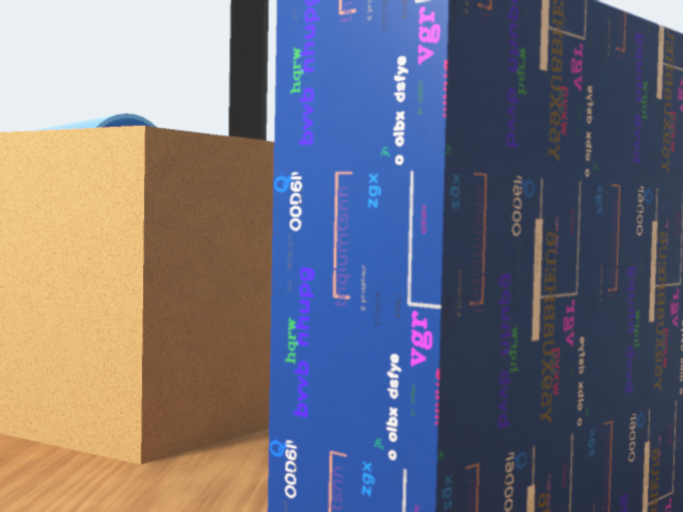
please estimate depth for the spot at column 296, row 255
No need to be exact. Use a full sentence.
The distance between the lens and the spot at column 296, row 255 is 25 centimetres.
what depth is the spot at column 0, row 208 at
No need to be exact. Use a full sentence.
The range from the camera to the spot at column 0, row 208 is 54 centimetres.
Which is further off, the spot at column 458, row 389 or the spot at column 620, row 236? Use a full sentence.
Of the spot at column 458, row 389 and the spot at column 620, row 236, the more remote from the camera is the spot at column 620, row 236.
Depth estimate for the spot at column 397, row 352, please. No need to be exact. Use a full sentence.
The spot at column 397, row 352 appears at a camera distance of 22 centimetres.
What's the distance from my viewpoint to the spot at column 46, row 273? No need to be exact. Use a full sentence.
The z-distance from the camera to the spot at column 46, row 273 is 52 centimetres.
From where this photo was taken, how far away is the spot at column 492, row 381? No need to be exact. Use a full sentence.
The photo places the spot at column 492, row 381 at a depth of 23 centimetres.
